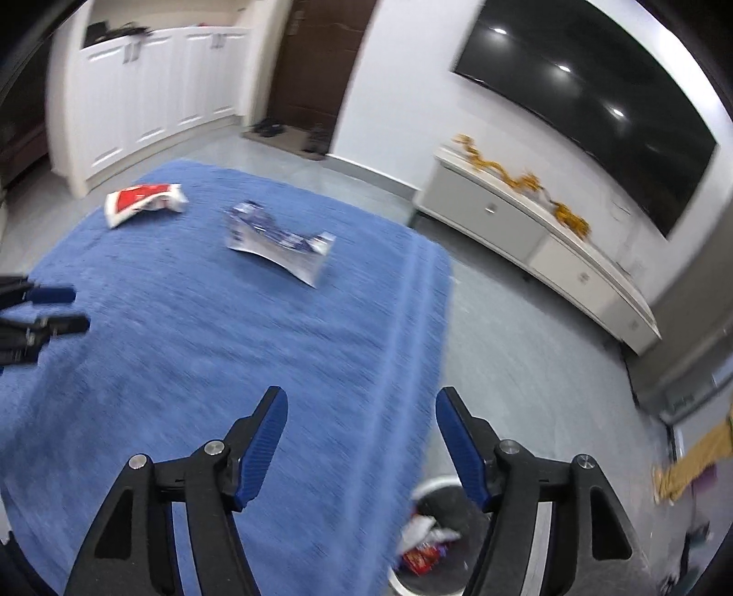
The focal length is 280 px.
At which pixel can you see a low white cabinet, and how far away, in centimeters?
[540,238], 107.9 centimeters

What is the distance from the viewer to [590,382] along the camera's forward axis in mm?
1065

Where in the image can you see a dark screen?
(591,105)

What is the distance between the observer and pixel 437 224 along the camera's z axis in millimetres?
1405

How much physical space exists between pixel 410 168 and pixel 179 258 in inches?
54.82

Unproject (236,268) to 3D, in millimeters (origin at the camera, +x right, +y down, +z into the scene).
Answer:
(-141, -57, 296)

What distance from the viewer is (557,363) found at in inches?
41.58

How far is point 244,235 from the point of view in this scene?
0.295m

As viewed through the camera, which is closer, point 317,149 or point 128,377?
point 128,377

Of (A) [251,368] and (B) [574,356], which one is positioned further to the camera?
(B) [574,356]

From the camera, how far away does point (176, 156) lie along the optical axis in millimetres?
1288

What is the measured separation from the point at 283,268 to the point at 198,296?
0.103 metres

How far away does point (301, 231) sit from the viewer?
362mm

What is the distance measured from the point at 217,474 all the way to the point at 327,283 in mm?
267

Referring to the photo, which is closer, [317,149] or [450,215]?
[450,215]

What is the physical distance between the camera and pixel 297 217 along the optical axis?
38.0 centimetres

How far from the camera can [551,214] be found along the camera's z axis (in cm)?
112.5

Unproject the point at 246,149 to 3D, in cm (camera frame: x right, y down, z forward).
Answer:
(-74.8, -110.2, 149.5)

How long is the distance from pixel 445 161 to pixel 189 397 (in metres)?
1.203

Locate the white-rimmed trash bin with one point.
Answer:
[430,546]
